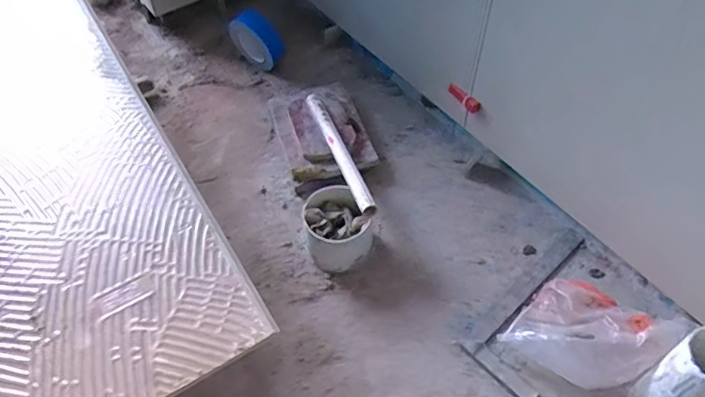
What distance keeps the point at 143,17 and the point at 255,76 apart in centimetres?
41.7

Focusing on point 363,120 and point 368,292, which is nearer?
point 368,292

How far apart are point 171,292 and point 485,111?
0.655 metres

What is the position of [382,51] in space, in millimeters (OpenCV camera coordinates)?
(64, -308, 1121)

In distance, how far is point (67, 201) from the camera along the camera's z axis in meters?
0.511

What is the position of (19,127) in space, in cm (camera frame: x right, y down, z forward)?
(-53.6, -11.4, 85.6)

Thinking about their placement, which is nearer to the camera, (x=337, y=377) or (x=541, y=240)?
(x=337, y=377)

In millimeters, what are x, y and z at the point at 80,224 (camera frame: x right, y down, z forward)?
(-257, 25, 504)

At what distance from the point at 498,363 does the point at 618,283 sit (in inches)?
9.86

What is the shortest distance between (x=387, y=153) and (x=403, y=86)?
7.41 inches

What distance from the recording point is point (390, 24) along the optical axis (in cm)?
109.6

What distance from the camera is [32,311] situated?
44.8 cm

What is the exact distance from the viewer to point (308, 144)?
98.4 cm

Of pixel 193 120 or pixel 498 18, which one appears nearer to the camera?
pixel 498 18

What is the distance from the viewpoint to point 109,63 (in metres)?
0.635

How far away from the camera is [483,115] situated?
3.083 feet

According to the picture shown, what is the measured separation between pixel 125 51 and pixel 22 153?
35.3cm

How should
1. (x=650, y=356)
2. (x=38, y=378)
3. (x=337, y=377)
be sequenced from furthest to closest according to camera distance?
(x=337, y=377)
(x=650, y=356)
(x=38, y=378)

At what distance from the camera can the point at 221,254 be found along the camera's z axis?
487 millimetres

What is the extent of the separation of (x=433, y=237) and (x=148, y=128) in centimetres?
51.0

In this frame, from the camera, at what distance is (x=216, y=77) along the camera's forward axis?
121.0 cm

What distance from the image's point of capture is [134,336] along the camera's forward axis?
43.6 cm

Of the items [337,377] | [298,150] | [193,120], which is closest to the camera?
[337,377]
